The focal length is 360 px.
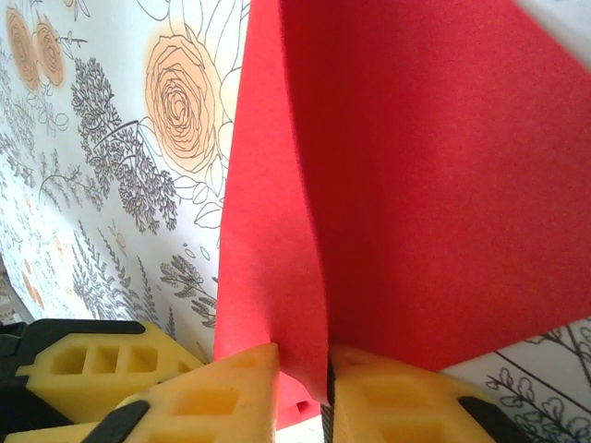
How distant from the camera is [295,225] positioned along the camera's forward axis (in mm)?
80

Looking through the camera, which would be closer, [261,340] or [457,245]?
[457,245]

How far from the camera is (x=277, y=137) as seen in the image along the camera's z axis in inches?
3.02

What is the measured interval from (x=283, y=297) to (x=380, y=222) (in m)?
0.032

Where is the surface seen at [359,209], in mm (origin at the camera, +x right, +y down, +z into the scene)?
(12, -2, 72)

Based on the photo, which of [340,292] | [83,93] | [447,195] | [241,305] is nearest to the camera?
[447,195]

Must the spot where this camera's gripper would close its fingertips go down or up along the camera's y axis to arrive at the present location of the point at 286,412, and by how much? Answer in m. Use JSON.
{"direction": "down", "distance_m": 0.022}

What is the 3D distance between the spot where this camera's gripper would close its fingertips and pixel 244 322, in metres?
0.020

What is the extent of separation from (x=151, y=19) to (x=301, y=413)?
12.3 centimetres

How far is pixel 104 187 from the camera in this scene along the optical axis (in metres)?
0.164

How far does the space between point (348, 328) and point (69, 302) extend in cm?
29.0

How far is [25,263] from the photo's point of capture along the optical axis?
38.6cm

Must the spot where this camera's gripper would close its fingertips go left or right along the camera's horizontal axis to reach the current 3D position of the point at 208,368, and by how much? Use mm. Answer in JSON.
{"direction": "left", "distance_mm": 20}

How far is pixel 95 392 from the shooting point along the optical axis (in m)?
0.122

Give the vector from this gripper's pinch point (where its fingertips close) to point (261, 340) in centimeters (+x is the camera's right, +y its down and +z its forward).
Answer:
(-1.1, -0.3, 0.5)

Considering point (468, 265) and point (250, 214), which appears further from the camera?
point (250, 214)

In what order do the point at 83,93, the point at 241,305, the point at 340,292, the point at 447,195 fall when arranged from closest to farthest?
1. the point at 447,195
2. the point at 340,292
3. the point at 241,305
4. the point at 83,93

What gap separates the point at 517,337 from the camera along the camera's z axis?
0.195 ft

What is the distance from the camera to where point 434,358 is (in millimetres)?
71

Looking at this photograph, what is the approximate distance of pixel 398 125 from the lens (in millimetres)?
63

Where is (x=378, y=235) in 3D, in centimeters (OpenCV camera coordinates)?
(1.6, 0.3, 7.1)

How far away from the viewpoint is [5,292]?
1.997 ft

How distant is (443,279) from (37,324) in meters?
0.139

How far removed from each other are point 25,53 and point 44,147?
2.01 inches

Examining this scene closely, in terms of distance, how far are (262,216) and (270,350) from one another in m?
0.031

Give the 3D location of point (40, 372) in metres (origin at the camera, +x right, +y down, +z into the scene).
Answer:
(-0.085, 0.050, 0.117)

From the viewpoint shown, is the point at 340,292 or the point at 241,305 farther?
the point at 241,305
